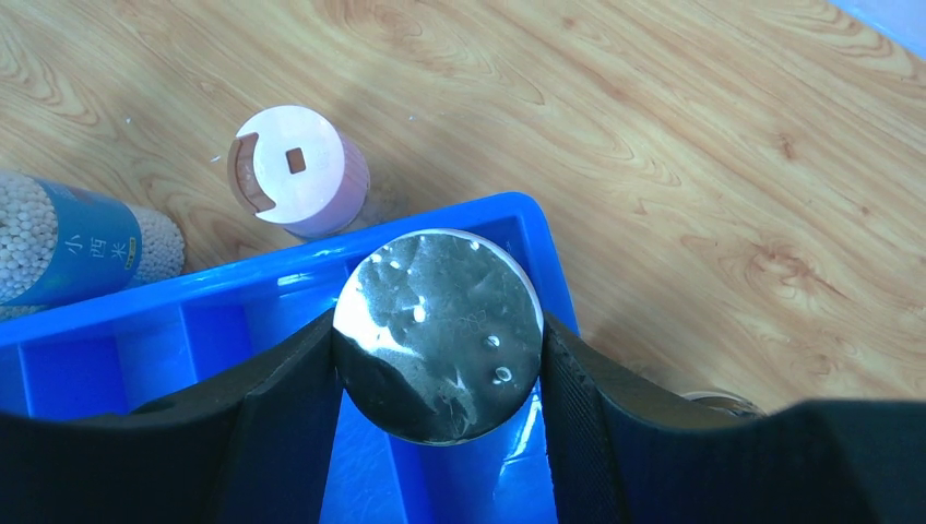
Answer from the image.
Input: Which lies at a shorter distance from the camera: the blue plastic tray near (x=97, y=355) or the shiny grey lid?
Output: shiny grey lid
Input: To pick up the shiny grey lid, how wide is it across? Report lengths in cm.
Output: 5.3
